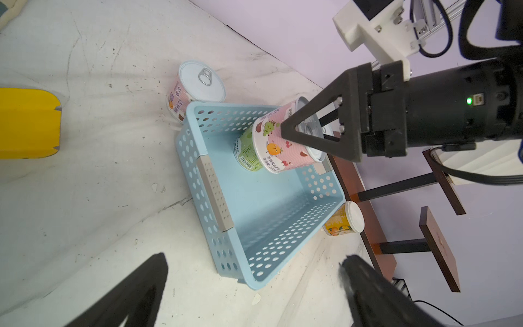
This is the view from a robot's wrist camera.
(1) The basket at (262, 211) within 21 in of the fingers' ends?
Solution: yes
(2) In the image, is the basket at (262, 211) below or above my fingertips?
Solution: In the image, the basket at (262, 211) is above the fingertips.
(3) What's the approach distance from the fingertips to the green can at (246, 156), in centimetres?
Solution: 23.3 cm along the approach axis.
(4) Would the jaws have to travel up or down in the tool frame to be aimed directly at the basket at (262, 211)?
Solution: In the gripper's frame, pointing straight at the basket at (262, 211) requires the gripper to move down.
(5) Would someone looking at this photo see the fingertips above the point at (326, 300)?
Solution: Yes.
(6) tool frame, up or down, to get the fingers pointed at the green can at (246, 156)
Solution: In gripper coordinates, the vertical direction toward the green can at (246, 156) is down.
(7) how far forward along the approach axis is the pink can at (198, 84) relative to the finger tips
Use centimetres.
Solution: 22.6 cm more.
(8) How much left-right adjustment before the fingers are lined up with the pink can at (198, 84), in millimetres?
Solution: Roughly 85 mm to the left for the pink can at (198, 84).
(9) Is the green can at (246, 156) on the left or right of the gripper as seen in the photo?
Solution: Left, I think.
